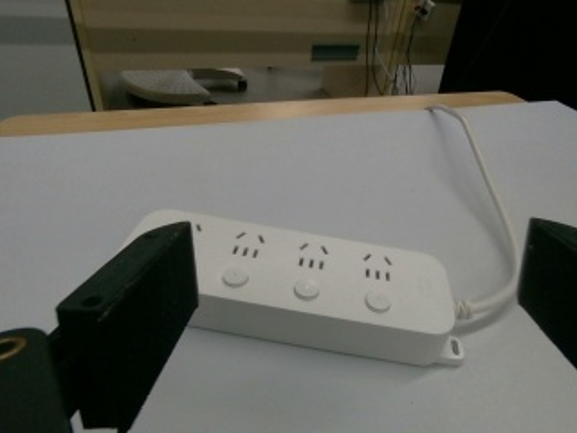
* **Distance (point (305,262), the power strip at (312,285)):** 2.1 cm
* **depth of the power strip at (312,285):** 22.9 cm
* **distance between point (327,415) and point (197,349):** 8.1 cm
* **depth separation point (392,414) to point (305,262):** 4.3 cm
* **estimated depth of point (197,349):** 22.6 cm
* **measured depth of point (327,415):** 20.0 cm
